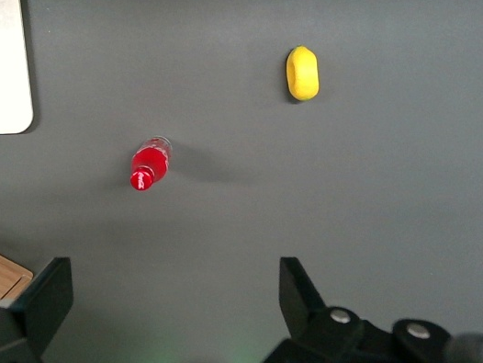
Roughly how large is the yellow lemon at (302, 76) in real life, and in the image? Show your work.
Actual size ≈ 8.9 cm
Edges: (299, 45), (305, 100)
Apparent size = √((305 - 299)² + (100 - 45)²) = 55 px
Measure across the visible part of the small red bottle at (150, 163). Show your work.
Actual size ≈ 5.3 cm
Edges: (131, 161), (168, 166)
Apparent size = √((168 - 131)² + (166 - 161)²) = 37 px
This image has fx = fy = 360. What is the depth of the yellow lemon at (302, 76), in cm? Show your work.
Depth = focal length × actual size / apparent size = 360 × 8.9 / 55 = 58.3 cm
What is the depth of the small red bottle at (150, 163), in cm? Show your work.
Depth = focal length × actual size / apparent size = 360 × 5.3 / 37 = 51.6 cm
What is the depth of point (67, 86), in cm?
60.4
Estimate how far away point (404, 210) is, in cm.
64.1
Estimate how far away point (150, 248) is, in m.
0.656
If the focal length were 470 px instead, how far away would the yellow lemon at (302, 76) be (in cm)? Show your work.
Depth = focal length × actual size / apparent size = 470 × 8.9 / 55 = 76.1 cm
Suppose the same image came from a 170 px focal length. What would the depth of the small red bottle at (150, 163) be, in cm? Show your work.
Depth = focal length × actual size / apparent size = 170 × 5.3 / 37 = 24.4 cm
